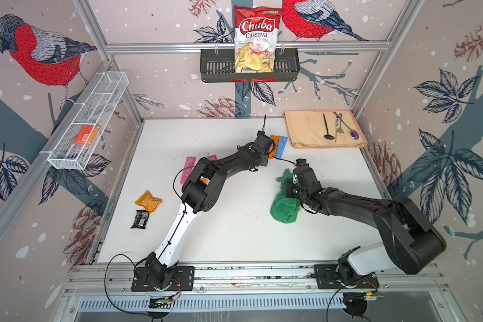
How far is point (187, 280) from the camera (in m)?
0.740
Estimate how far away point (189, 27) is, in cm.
91.5
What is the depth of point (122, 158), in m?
1.122
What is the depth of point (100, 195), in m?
0.930
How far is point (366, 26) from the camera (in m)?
0.911
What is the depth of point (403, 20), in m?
0.859
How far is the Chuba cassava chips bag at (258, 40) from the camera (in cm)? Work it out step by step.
Physical size ~ 24.9 cm
Opposite edges: (258, 7), (258, 73)
Size in the image = 73 - 7 = 66 px
Focal length ~ 220 px
Depth = focal length * physical size / size in the image = 220 * 24.9 / 66 = 83.0 cm
